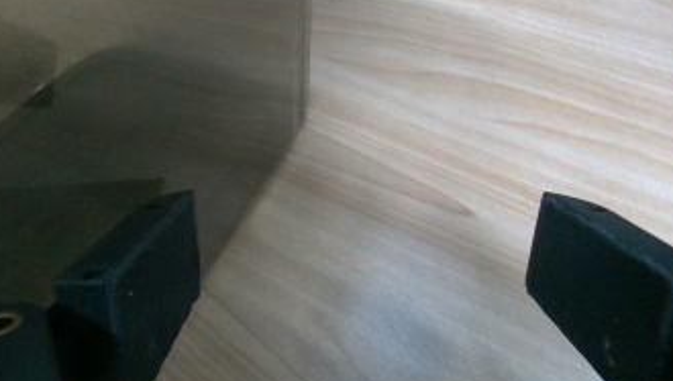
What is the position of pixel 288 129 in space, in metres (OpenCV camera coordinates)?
(-0.019, -0.025, 0.178)

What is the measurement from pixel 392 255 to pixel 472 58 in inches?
4.30

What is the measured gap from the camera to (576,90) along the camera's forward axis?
18.7 centimetres

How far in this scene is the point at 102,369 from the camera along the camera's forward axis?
2.54 inches

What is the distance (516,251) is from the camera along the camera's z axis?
0.467ft

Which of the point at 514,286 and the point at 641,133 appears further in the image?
the point at 641,133

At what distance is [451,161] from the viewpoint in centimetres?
16.6

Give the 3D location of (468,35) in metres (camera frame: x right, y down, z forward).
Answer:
(0.062, -0.073, 0.213)

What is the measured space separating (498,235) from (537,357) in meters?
0.039

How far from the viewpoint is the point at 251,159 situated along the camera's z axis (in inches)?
6.65

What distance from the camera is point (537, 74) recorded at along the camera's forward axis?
7.64 inches

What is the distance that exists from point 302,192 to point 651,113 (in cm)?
14.1

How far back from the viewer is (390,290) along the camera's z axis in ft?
0.444

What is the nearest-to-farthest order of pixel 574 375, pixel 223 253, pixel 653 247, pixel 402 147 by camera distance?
pixel 653 247 < pixel 574 375 < pixel 223 253 < pixel 402 147

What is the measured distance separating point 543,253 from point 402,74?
12.1 centimetres

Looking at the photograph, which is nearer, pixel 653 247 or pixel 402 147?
pixel 653 247

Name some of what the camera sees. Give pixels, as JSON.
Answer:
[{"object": "box wall", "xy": [92, 106]}]

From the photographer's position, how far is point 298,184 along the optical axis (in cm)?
16.1
